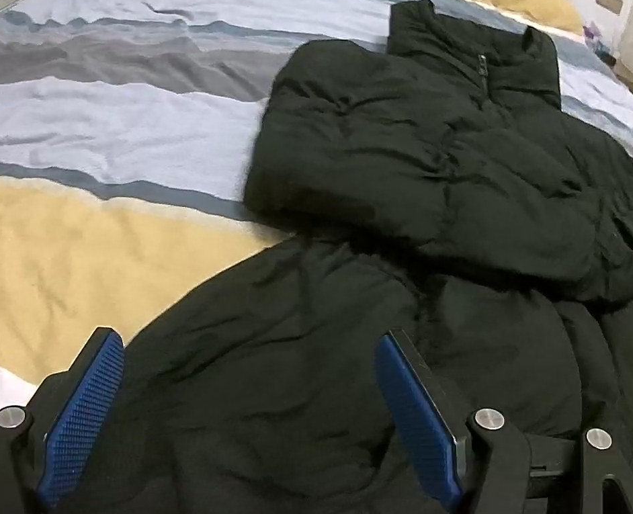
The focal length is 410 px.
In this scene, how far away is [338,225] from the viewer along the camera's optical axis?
276mm

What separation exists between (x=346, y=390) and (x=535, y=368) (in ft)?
0.34

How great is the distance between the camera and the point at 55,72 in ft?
1.42

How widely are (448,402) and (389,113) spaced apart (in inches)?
11.17

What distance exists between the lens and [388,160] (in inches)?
11.03

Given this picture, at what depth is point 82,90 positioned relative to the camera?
1.352ft

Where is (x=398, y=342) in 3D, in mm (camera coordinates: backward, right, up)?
(-106, 22, -22)

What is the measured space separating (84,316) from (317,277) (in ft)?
0.53

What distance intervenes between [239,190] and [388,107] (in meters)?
0.14

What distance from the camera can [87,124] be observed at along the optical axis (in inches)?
14.76

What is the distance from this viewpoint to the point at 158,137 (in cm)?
37.7

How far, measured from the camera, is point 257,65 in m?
0.51

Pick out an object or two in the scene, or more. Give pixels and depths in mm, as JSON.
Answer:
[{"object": "striped bed", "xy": [80, 116], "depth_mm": 381}, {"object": "black puffer jacket", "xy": [429, 183], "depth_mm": 271}]

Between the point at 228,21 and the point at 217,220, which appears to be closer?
the point at 217,220

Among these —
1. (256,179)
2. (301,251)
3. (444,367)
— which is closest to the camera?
(444,367)

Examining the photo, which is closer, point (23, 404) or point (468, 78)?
point (23, 404)

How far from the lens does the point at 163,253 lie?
11.47 inches

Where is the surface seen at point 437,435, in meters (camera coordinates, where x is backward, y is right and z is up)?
(-0.076, 0.025, -0.036)
